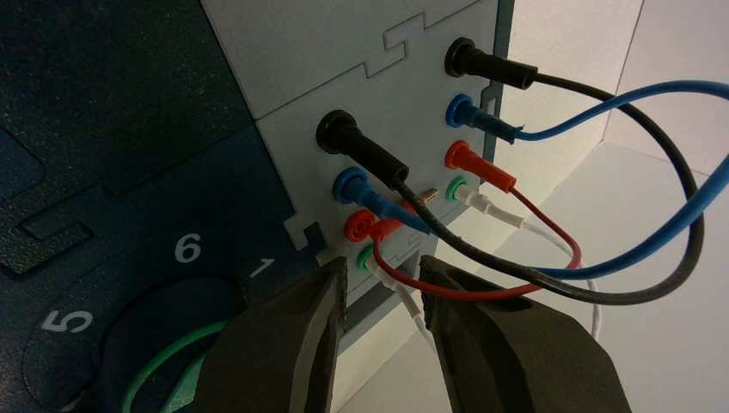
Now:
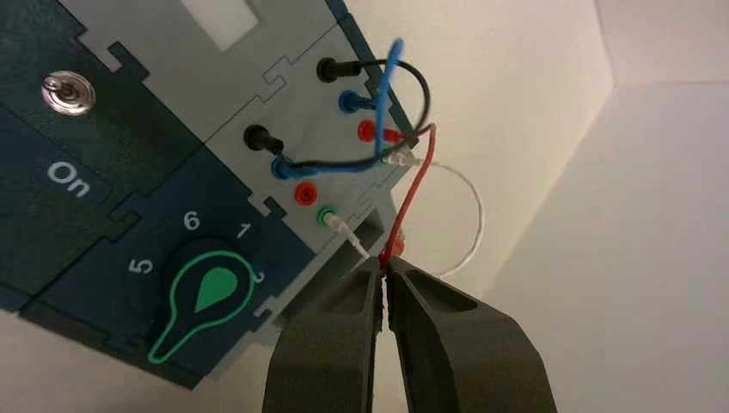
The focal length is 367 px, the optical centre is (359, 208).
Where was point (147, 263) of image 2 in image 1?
[82, 316]
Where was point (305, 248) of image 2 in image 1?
hidden
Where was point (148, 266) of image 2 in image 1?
[83, 321]
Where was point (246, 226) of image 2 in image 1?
[267, 262]
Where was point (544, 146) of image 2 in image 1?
[531, 187]
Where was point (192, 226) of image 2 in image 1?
[187, 258]
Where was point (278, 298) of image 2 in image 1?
hidden
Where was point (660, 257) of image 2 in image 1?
[603, 325]
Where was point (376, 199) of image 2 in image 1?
[423, 239]
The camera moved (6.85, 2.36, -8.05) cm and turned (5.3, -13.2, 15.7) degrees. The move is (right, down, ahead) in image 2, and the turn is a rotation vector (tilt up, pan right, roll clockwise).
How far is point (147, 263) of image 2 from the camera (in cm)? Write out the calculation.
Match in image 1: (82, 316)
Lens distortion: small
Without the rotation = (82, 316) rotated by (-5.3, 13.2, -15.7) degrees = (227, 393)
Disparity in y = 393 - 263 = 130 px
Pixels from centre = 393 - 208 = 185 px
Depth = (focal length · move down - pixels from centre · move ahead) / disparity = (367 · 2.36 - 185 · (-8.05)) / 130 = (866.12 - (-1489.25)) / 130 = 2355.37 / 130 = 18.1 cm
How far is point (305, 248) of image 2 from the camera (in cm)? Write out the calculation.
Match in image 1: hidden, so can't triangulate
Depth by eye ≈ 23.3 cm
